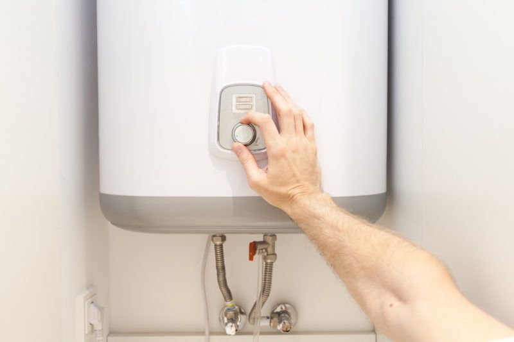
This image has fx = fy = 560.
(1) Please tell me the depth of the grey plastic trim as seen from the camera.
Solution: 86.9 centimeters.
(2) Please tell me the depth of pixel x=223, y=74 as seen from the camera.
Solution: 86.1 centimeters.
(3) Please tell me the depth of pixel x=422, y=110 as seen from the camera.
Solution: 88.7 centimeters.
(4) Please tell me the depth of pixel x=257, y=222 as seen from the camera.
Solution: 88.1 centimeters.
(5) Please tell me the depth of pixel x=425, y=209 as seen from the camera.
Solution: 88.1 centimeters.
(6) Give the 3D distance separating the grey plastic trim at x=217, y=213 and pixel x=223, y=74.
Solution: 21.8 centimeters.
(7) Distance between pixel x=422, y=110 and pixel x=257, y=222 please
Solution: 31.8 centimeters.
